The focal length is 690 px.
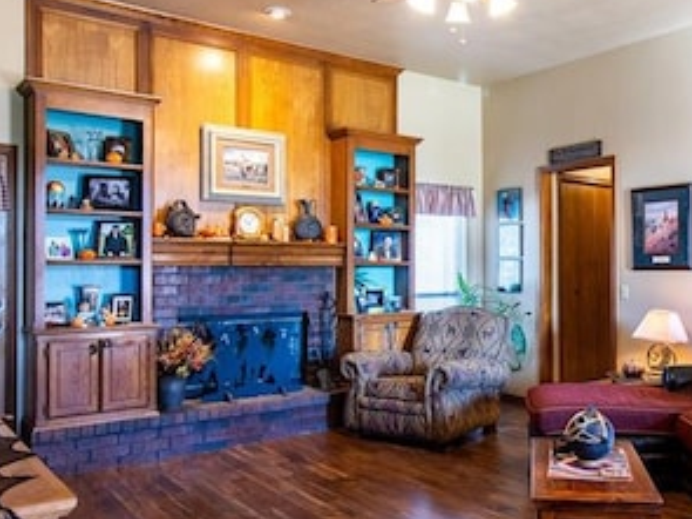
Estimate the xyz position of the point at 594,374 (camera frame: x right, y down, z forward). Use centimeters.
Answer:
(249, 114, 652)

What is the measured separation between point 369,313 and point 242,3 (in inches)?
105

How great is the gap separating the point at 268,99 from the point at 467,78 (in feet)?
6.89

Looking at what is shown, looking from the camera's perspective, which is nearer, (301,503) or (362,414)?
(301,503)

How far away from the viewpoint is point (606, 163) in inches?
225

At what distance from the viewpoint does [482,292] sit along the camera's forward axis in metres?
6.91

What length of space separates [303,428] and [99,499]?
178 cm

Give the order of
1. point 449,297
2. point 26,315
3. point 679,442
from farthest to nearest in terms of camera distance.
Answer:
1. point 449,297
2. point 26,315
3. point 679,442

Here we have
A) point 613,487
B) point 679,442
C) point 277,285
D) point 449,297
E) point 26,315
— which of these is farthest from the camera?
point 449,297

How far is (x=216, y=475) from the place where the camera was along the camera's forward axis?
15.0ft

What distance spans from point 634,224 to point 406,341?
7.34 ft

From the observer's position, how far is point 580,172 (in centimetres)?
650

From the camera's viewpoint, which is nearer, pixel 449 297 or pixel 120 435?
pixel 120 435

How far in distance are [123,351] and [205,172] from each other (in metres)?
1.50

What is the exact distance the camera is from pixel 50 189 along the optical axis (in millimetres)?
5127

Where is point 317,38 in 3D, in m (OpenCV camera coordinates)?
(-0.18, -1.79, 5.81)

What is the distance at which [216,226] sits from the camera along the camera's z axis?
5698mm

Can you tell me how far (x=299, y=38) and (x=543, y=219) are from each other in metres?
2.66

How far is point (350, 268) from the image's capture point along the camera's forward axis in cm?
603

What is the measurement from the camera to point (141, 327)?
5.09 metres

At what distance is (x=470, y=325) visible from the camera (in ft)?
18.6

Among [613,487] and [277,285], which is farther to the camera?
[277,285]

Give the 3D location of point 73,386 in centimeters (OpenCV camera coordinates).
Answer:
(-172, 83, 485)
